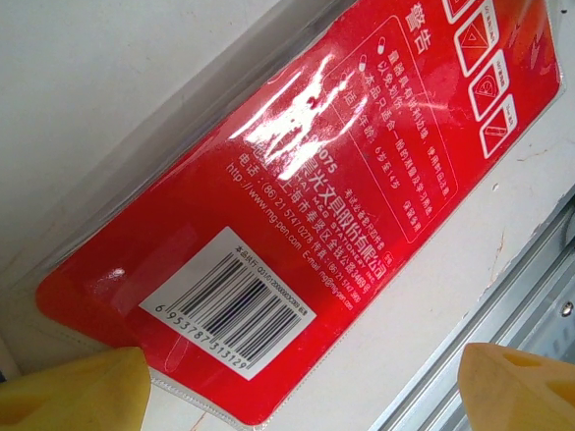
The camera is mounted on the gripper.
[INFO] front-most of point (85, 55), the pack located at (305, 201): point (85, 55)
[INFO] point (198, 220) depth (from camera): 3 inches
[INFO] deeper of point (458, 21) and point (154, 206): point (458, 21)
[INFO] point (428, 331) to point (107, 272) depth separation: 3 inches
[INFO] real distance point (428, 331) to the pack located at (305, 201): 4 inches
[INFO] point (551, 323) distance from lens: 9 inches
